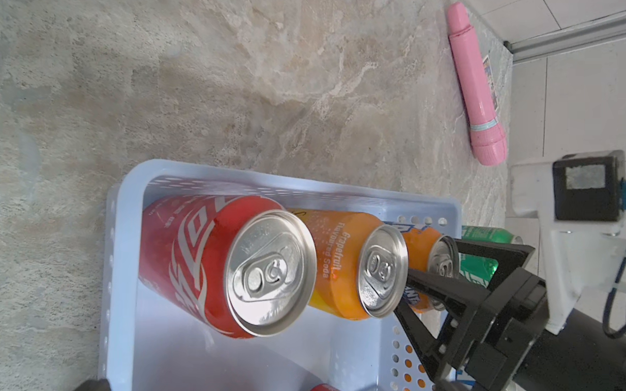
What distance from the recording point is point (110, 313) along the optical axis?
0.14m

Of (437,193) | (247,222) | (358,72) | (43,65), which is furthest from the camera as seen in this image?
(437,193)

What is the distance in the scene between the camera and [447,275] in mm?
276

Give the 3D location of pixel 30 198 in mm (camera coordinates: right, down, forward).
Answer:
(-157, 1, 175)

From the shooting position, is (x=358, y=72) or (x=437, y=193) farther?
(x=437, y=193)

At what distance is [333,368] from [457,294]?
0.17 m

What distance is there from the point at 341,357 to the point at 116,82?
0.31m

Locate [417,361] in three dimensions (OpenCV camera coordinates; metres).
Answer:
(0.107, 0.165, 0.383)

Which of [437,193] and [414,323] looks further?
[437,193]

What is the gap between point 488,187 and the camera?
65.1 cm

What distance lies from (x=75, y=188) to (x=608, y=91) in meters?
0.83

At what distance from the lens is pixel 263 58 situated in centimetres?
28.9

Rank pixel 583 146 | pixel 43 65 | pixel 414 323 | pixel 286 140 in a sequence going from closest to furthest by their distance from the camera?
pixel 43 65
pixel 414 323
pixel 286 140
pixel 583 146

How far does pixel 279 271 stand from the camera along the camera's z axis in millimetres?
158

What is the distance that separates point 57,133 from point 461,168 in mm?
534

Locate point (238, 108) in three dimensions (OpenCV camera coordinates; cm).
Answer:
(-6.1, -6.4, 27.1)

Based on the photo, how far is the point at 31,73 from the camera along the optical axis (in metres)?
0.17

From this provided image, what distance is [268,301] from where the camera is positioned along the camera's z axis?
0.15 m

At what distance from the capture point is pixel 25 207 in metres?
0.17

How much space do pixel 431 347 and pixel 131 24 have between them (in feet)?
0.95

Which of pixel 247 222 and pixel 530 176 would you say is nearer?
pixel 247 222

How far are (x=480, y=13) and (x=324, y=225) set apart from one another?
0.59m

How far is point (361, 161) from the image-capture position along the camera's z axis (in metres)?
0.39
